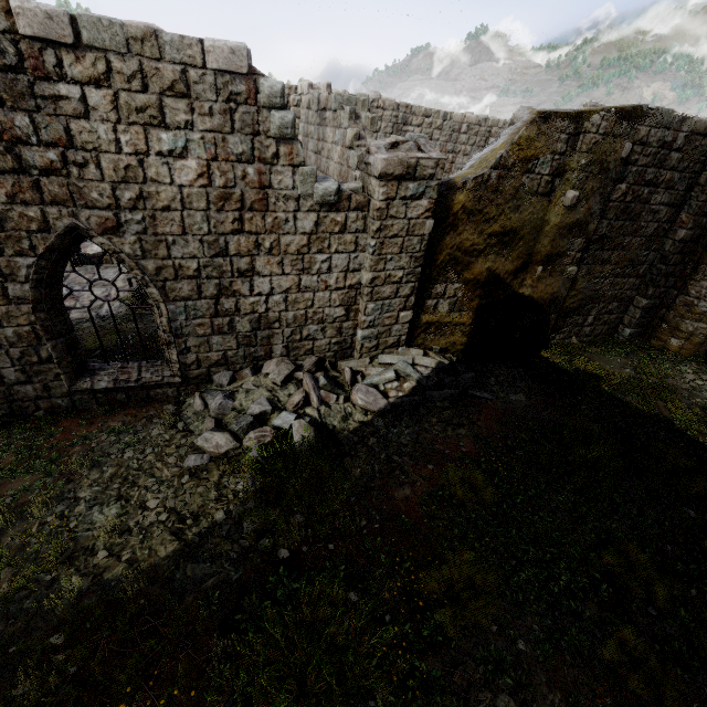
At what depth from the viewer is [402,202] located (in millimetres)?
6918

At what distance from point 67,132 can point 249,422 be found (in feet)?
17.3

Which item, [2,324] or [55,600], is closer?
[55,600]

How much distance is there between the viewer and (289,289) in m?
7.53

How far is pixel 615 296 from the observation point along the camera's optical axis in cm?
1126

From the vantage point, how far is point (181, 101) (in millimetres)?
5379

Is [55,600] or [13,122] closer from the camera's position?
[55,600]

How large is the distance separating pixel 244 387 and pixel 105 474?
9.27 ft

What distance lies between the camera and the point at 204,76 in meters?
5.31

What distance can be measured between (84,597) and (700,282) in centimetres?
1592

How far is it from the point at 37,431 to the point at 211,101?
685 centimetres

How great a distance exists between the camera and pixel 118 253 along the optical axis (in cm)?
619

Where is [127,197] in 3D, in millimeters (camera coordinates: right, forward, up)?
(-3717, 5816, 2572)

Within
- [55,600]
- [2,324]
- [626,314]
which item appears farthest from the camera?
[626,314]

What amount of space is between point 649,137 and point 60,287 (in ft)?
43.0

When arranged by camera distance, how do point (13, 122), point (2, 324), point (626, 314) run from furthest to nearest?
point (626, 314)
point (2, 324)
point (13, 122)

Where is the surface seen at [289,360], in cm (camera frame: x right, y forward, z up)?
(-152, 847, -17)

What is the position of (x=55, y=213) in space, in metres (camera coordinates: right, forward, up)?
(-4.75, 5.64, 2.23)

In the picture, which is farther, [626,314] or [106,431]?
[626,314]

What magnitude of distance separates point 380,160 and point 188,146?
3208 millimetres

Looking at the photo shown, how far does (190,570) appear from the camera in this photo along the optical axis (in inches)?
189

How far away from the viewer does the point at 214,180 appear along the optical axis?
6047mm

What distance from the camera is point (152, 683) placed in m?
3.73
